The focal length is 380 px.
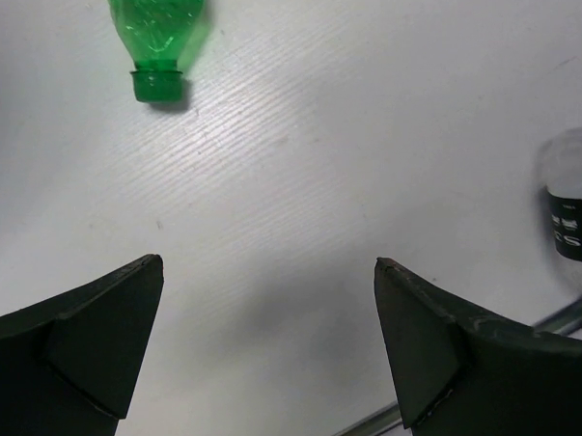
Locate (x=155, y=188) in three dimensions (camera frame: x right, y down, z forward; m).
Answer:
(-0.095, -0.021, 0.262)

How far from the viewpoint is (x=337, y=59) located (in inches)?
10.16

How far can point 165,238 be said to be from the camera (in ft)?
0.873

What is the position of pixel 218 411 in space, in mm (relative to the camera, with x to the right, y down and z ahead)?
(-54, 145, 280)

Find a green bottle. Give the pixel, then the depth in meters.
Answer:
[158,25], 0.220 meters

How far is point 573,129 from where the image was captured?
244 mm

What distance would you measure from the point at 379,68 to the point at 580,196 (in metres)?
0.146

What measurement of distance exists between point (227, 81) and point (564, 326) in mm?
299

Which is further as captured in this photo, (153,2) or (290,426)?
(290,426)

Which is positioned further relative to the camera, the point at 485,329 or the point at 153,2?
the point at 153,2

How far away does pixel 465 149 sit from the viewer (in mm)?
267

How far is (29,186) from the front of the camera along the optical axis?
0.851ft

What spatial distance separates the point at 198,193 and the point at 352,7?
16.4 cm

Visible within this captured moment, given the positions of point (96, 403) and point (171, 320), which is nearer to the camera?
point (96, 403)

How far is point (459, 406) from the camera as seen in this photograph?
0.078m

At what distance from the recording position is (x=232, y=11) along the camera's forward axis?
25.3 centimetres

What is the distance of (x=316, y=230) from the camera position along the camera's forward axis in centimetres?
26.9

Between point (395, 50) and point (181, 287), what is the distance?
0.728ft
